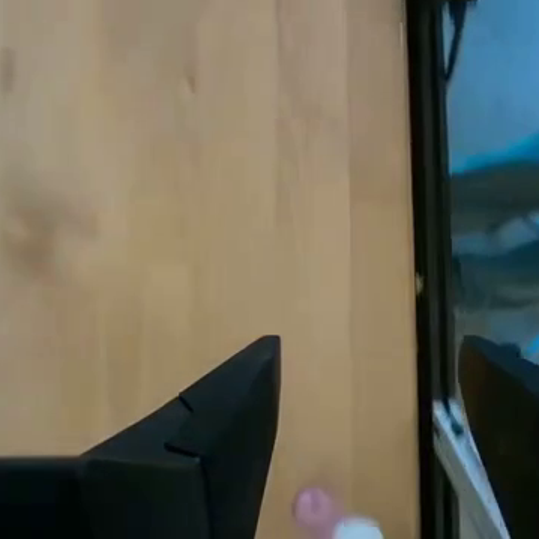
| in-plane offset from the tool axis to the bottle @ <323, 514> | 11 millimetres to the left, 174 millimetres down. |
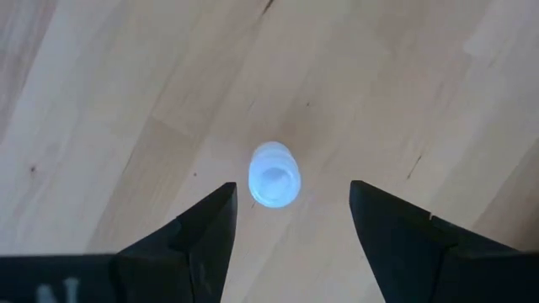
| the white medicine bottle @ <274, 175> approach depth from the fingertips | 47 millimetres. |
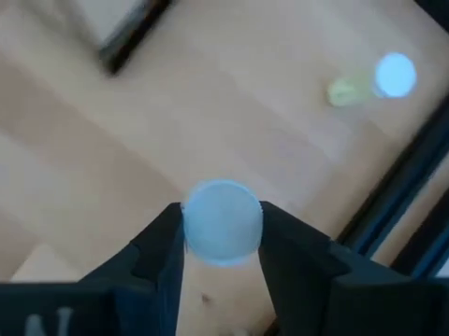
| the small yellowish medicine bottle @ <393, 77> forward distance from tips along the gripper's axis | 94 millimetres. |
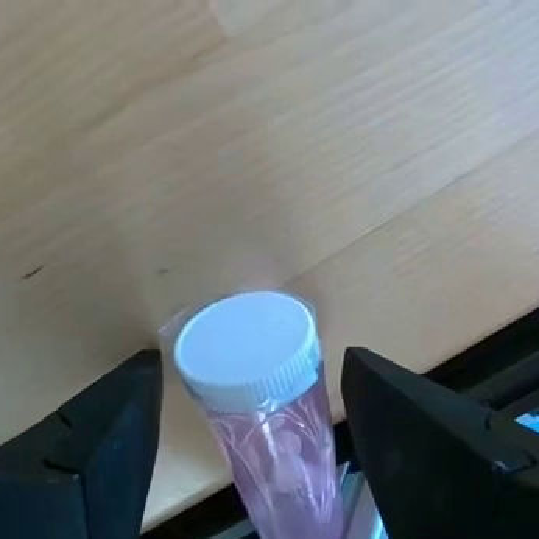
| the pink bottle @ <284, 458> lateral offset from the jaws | 9 millimetres to the right. |
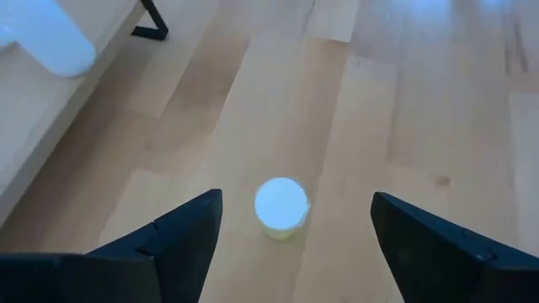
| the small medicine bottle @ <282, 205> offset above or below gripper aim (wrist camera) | 15 millimetres down. |
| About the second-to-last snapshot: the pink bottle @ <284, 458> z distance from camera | 109 millimetres. |
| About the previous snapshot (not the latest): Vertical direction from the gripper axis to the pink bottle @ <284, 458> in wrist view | Down. |
